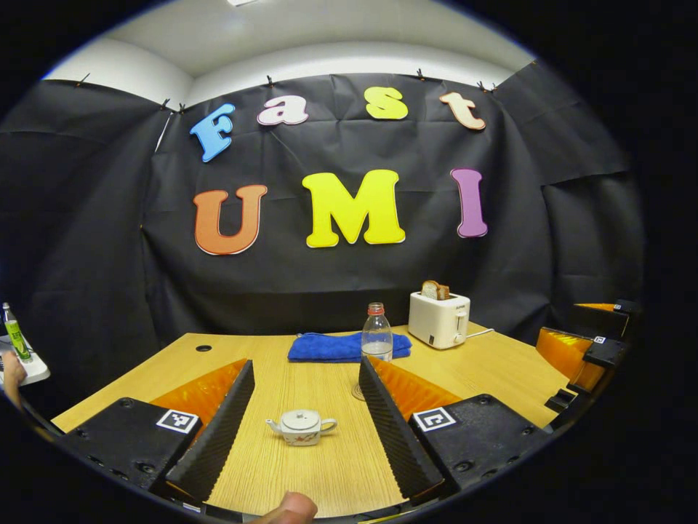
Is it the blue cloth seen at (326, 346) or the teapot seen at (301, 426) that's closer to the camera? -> The teapot is nearer the lens.
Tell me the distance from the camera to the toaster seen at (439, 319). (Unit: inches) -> Its depth is about 22.6 in.
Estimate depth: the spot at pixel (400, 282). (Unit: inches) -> I'd estimate 30.1 in.
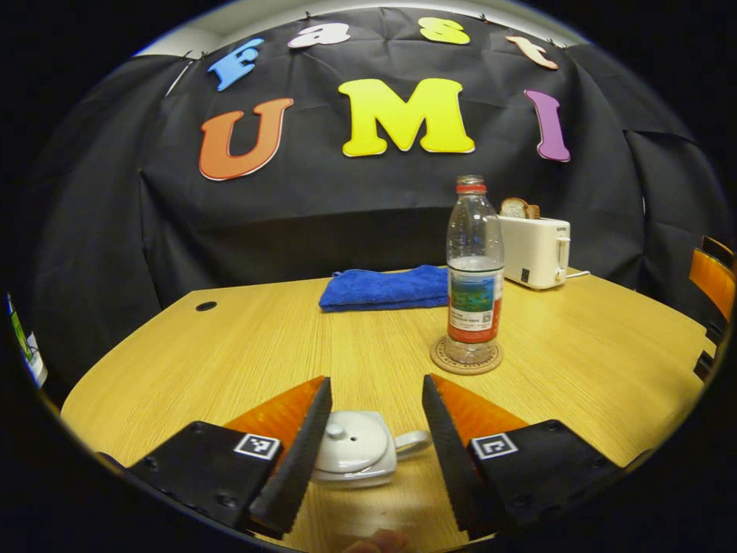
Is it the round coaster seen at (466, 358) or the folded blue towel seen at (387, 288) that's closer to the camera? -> The round coaster is nearer the lens.
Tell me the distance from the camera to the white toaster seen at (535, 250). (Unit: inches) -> Its depth is about 15.0 in.
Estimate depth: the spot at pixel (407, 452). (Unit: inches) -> I'd estimate 4.7 in.
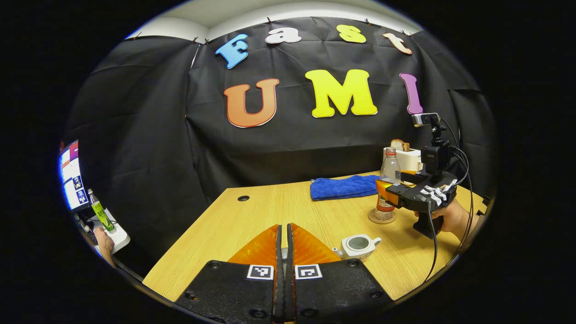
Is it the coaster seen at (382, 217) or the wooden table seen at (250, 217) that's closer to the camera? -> The coaster is nearer the lens.
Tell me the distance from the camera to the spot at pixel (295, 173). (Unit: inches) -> Its depth is about 28.0 in.
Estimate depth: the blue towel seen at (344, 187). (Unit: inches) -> I'd estimate 20.4 in.
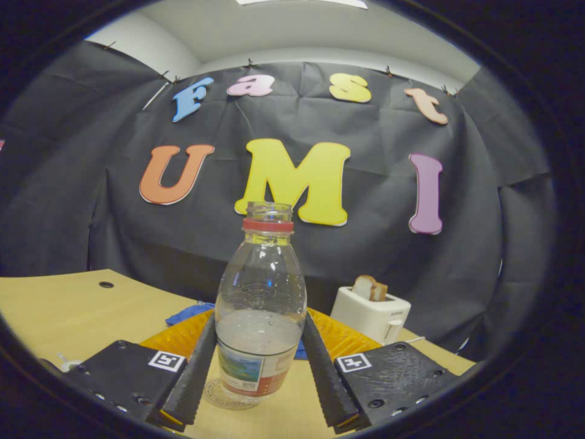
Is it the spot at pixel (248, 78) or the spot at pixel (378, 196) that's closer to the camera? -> The spot at pixel (378, 196) is nearer the lens.
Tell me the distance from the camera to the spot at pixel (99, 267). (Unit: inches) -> Its depth is about 24.7 in.
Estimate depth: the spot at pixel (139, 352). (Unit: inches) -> I'd estimate 1.9 in.
